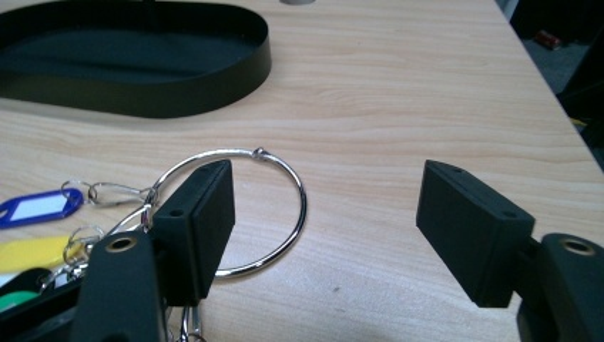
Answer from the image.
Operator: How far is point x=420, y=32 from me, looking through this camera?
[A] 0.16 meters [B] 0.33 meters [C] 0.66 meters [D] 0.08 meters
Robot: [B]
Operator: Is the blue tag seen at x=36, y=208 out past 0.08 meters from the camera?
[A] Yes [B] No
Robot: [A]
Operator: Along the viewing direction, how far away is point x=284, y=178?
[A] 0.18 meters [B] 0.09 meters
Robot: [A]
Operator: Give the depth of point x=230, y=318 relative to the camera.
[A] 0.20 meters [B] 0.13 meters
Robot: [B]
Operator: depth from camera for point x=20, y=181
[A] 0.05 meters [B] 0.03 meters [C] 0.10 meters [D] 0.19 meters
Robot: [D]
Operator: What's the camera's distance to point x=529, y=37?
[A] 0.86 meters [B] 1.74 meters
Robot: [B]
Operator: How far from the camera would you say point x=539, y=134 is?
[A] 0.11 meters [B] 0.40 meters [C] 0.21 meters [D] 0.78 meters
Robot: [C]
Operator: How far does the camera sit from point x=463, y=44?
[A] 0.17 meters [B] 0.30 meters
Robot: [B]
